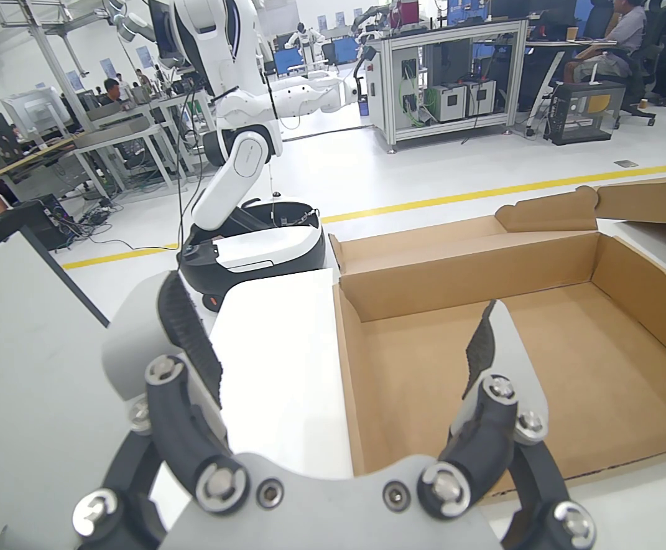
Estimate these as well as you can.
(1) How far away from the viewer does point x=319, y=301 sit (metres)?
Solution: 0.42
(2) I'm trying to tell which is farther from the camera, point x=127, y=237 or point x=301, y=41.
Solution: point x=301, y=41
(3) please estimate depth for point x=627, y=462
Use metres.
Solution: 0.20
(4) 1 meter: is point x=614, y=162 farther than that from the camera? True or false?
Solution: true
